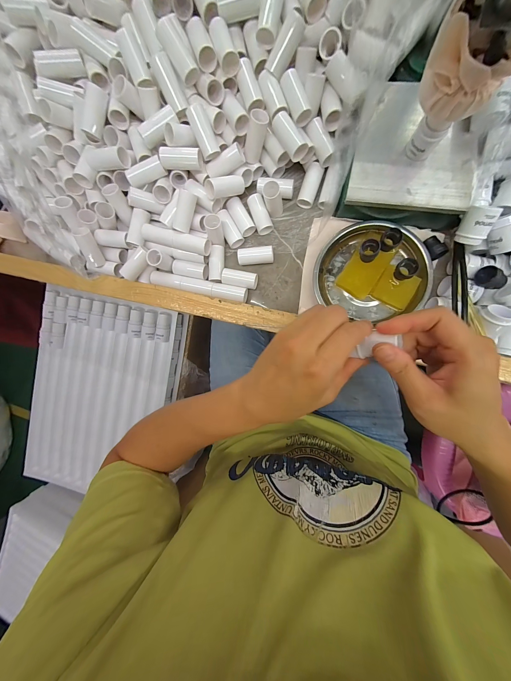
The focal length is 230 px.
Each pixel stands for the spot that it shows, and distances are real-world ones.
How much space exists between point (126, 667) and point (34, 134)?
0.505 metres

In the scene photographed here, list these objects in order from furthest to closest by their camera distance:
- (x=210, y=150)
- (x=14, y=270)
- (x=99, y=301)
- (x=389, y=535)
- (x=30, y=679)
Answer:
(x=99, y=301) → (x=14, y=270) → (x=210, y=150) → (x=389, y=535) → (x=30, y=679)

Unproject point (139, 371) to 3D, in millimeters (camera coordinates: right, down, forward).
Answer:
(-246, 66, 491)

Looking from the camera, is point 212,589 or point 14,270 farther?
point 14,270

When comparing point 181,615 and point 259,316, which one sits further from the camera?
point 259,316

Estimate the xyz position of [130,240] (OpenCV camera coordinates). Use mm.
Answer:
(-165, -131, 305)

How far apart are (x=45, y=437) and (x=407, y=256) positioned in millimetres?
788

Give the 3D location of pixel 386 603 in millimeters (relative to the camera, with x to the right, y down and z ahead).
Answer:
(94, 188, 166)

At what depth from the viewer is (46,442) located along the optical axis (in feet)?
1.758

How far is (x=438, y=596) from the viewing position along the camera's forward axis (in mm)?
166

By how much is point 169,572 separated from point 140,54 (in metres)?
0.493

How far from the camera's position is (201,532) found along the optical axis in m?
0.201

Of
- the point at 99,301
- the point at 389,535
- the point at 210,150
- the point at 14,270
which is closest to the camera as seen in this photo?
the point at 389,535

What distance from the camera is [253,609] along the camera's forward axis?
0.157 meters

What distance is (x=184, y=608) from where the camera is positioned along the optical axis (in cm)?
15.7

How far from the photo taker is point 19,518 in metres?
0.623

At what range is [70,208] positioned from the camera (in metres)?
0.300

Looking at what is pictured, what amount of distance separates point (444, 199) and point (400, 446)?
36.5cm

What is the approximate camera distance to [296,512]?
0.691ft

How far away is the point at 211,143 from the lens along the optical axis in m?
0.266

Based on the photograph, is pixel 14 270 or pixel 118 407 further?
pixel 118 407

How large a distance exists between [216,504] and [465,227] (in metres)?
0.377

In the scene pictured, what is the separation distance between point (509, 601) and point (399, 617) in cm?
8.8
